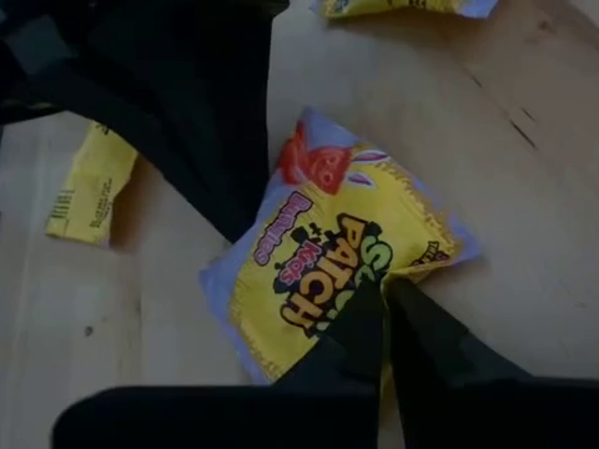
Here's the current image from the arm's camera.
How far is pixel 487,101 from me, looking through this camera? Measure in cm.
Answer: 10.9
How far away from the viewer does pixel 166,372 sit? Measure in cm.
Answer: 14.3
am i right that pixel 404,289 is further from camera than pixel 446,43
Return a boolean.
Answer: false
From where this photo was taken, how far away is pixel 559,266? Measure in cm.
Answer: 8.6
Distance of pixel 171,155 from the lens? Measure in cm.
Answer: 12.6
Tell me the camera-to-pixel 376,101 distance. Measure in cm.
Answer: 13.1
